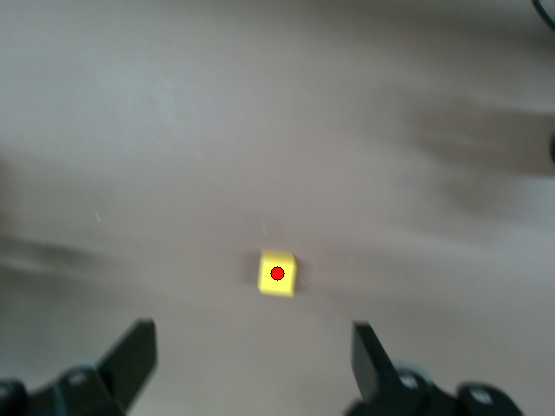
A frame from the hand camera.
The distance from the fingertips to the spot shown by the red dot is 0.337 m.
